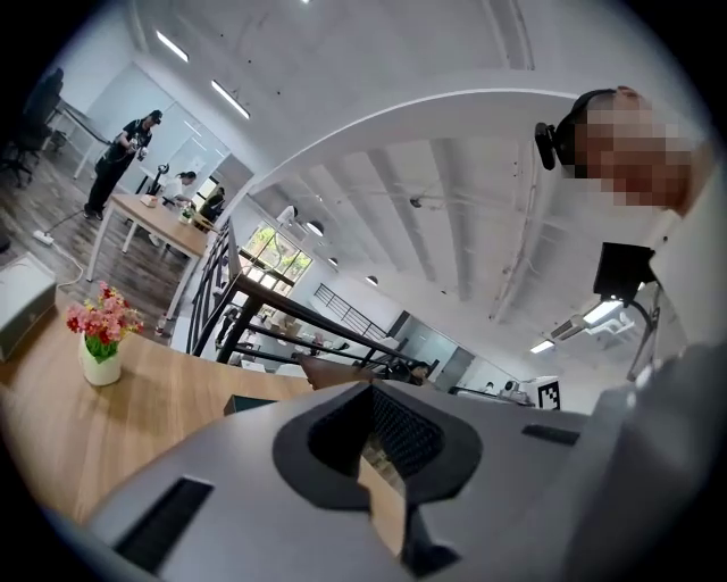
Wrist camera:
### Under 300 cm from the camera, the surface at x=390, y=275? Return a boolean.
False

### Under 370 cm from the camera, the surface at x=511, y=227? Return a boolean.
True

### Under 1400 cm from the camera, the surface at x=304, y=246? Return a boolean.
True

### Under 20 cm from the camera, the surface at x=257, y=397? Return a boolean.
False

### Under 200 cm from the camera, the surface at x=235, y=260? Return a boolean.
True

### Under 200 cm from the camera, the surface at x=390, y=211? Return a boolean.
False

